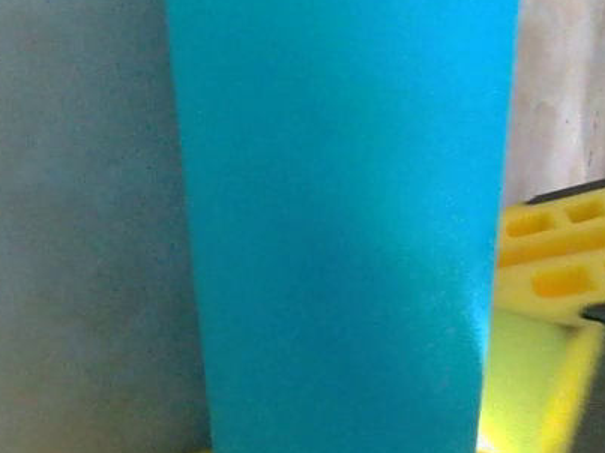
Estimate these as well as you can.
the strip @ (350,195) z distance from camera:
5.0 cm
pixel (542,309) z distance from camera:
9.2 cm
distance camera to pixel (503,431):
10.1 cm
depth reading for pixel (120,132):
7.5 cm
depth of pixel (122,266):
7.8 cm
